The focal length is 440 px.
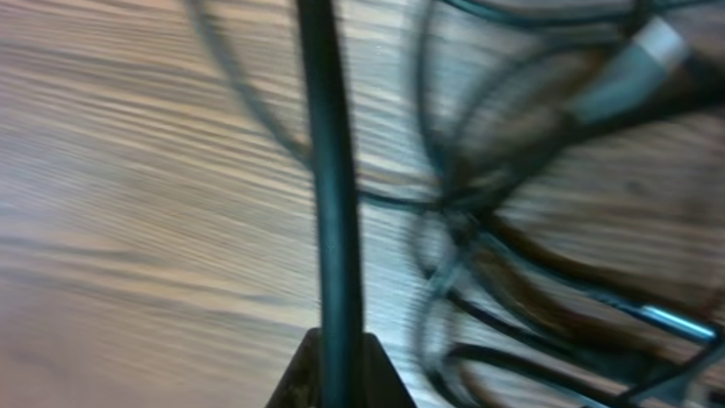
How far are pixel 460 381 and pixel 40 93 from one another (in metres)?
0.210

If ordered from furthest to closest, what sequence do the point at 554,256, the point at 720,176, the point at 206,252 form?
the point at 206,252
the point at 554,256
the point at 720,176

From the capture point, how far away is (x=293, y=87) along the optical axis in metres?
0.147

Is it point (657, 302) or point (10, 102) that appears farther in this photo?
point (10, 102)

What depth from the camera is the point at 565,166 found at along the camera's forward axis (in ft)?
0.428

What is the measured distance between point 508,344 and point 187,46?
6.13 inches

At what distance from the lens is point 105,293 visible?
218 millimetres

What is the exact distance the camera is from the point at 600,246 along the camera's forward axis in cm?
13.7

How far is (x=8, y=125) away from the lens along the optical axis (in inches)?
7.66

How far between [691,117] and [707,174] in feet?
0.055

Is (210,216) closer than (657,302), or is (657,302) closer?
(657,302)

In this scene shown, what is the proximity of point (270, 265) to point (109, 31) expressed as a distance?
10.8cm

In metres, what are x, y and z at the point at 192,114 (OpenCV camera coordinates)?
(-0.064, -0.033, 0.163)

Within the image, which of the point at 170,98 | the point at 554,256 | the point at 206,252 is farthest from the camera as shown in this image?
the point at 206,252

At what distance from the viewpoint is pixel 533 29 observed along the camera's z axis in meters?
0.119

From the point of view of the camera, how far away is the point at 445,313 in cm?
16.3

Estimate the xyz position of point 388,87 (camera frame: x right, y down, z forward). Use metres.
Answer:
(0.008, -0.036, 0.137)

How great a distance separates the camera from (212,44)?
0.149 metres

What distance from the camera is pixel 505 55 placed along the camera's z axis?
12.4 centimetres

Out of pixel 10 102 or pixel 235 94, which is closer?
pixel 235 94

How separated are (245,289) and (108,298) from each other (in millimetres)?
85

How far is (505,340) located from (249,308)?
0.105 m

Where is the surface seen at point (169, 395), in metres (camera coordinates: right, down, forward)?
(-0.103, 0.102, 0.234)
